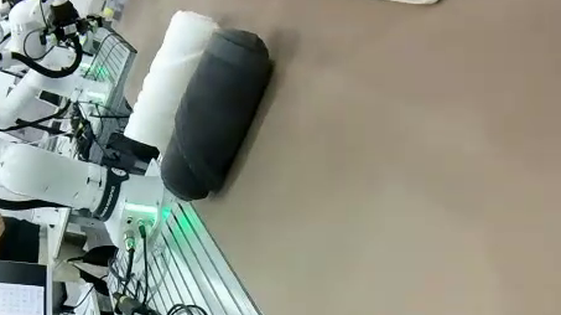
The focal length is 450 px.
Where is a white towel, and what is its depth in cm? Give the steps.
Position in the image: (167, 66)
Endpoints: (141, 142), (200, 13)
Size in pixels = √((200 − 141)² + (142 − 13)²) = 142 px
Actual size ≈ 21.3 cm
Depth = focal length × actual size ÷ size in pixels = 450 × 21.3 ÷ 142 = 67.5 cm
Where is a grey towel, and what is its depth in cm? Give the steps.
Position in the image: (216, 112)
Endpoints: (177, 197), (252, 33)
Size in pixels = √((252 − 177)² + (197 − 33)²) = 180 px
Actual size ≈ 21.0 cm
Depth = focal length × actual size ÷ size in pixels = 450 × 21.0 ÷ 180 = 52.5 cm
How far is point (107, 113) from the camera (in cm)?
196.8
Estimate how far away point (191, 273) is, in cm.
86.9
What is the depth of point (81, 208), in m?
1.01
